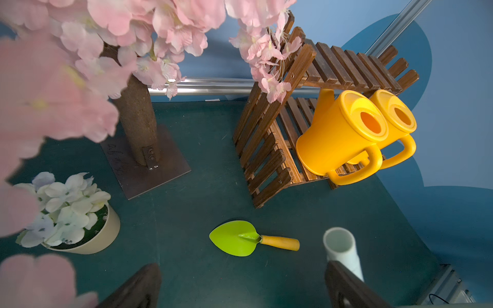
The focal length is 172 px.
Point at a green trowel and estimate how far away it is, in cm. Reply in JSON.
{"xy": [234, 238], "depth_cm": 35.4}
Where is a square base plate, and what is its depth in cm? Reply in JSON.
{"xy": [159, 170], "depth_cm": 38.0}
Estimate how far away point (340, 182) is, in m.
0.313
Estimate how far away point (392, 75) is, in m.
0.368
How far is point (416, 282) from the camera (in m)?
0.507
